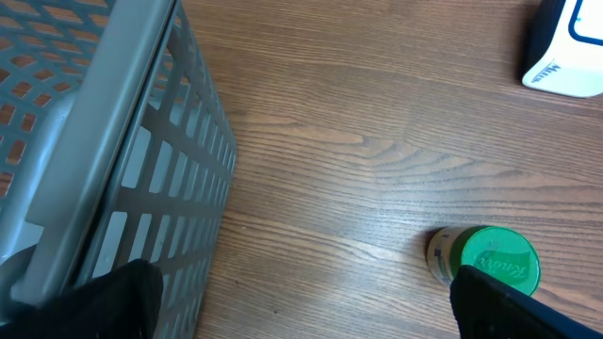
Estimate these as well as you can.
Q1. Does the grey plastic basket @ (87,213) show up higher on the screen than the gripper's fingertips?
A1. yes

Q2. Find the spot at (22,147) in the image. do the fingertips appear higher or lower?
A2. lower

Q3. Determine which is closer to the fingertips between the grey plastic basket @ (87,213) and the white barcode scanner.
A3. the grey plastic basket

